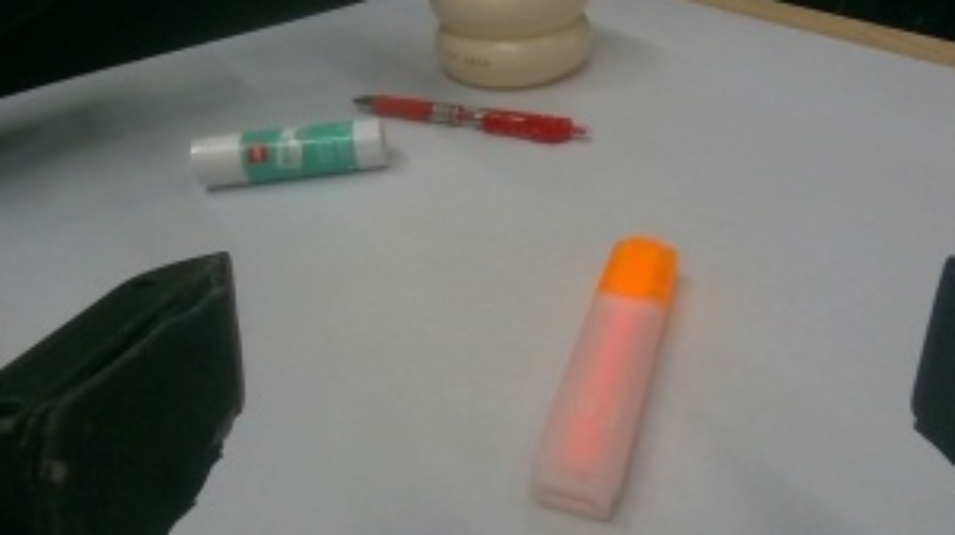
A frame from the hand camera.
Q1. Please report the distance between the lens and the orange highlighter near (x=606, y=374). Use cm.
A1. About 21.7cm.

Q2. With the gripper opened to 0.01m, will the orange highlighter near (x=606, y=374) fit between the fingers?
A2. No.

